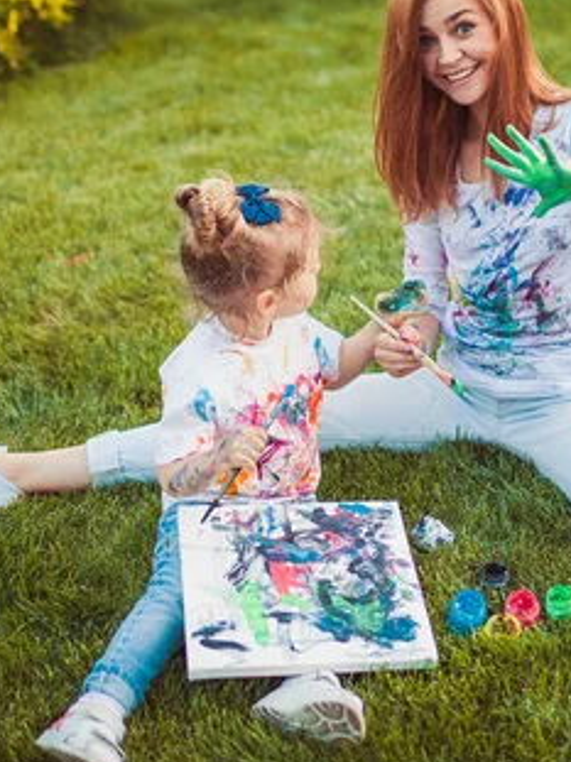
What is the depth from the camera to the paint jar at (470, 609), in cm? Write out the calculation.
Opposite edges: (466, 588), (466, 636)
Actual size across the view ~ 8.9 cm
Size in the image = 636 - 588 = 48 px
Focal length ~ 1200 px
Distance from the camera = focal length * actual size / size in the image = 1200 * 8.9 / 48 = 222.5 cm
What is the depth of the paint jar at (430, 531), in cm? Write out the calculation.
Opposite edges: (420, 518), (449, 544)
Actual size across the view ~ 8.2 cm
Size in the image = sqrt((449 - 420)**2 + (544 - 518)**2) = 39 px
Distance from the camera = focal length * actual size / size in the image = 1200 * 8.2 / 39 = 252.3 cm
